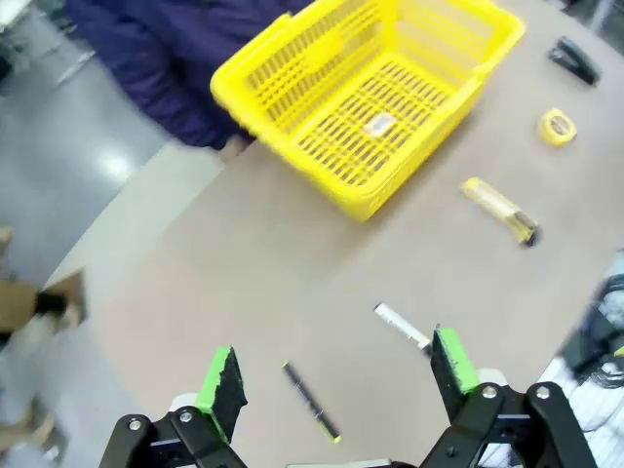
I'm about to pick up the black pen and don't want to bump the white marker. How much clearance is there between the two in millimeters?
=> 137
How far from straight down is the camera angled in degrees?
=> 19
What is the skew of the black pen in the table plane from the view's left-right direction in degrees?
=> 55
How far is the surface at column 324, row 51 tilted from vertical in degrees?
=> 8
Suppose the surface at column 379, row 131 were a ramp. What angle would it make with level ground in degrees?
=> 2
